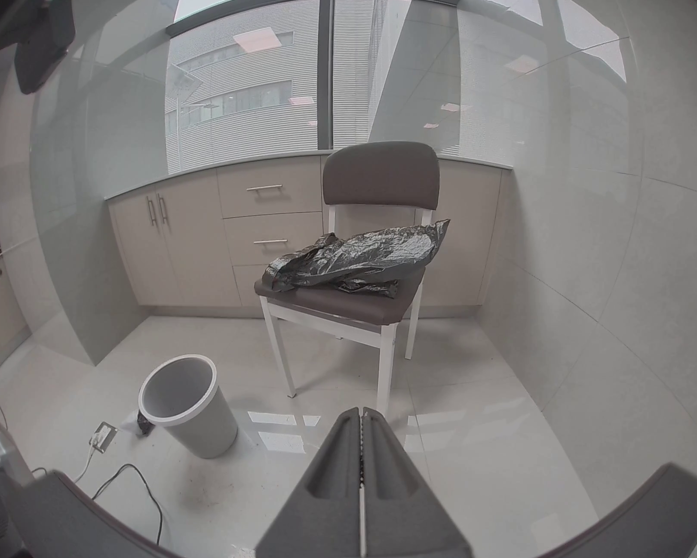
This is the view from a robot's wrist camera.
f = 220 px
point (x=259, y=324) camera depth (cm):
113
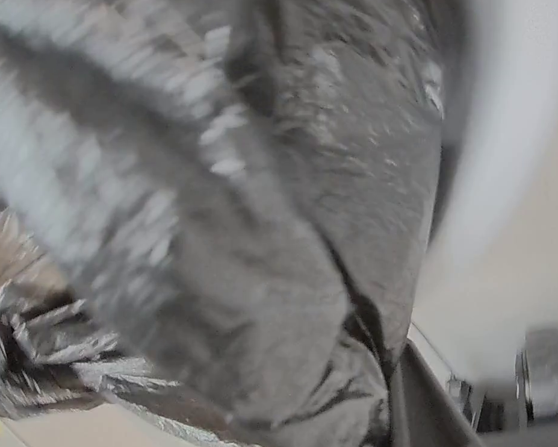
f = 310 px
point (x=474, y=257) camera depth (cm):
34
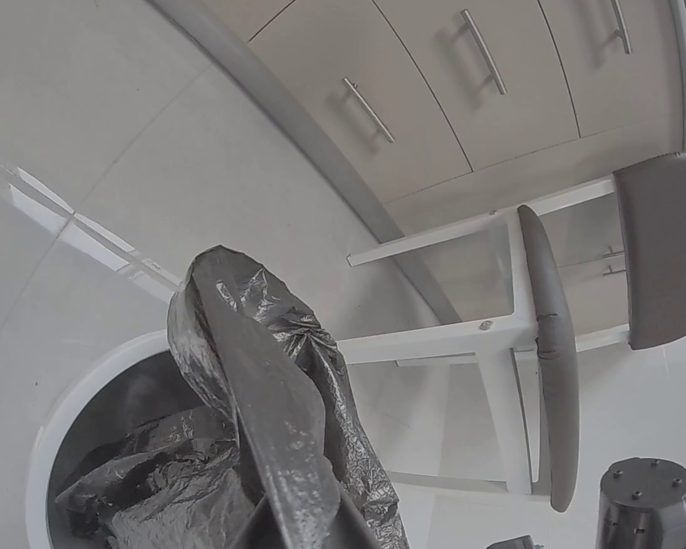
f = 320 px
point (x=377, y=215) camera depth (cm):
86
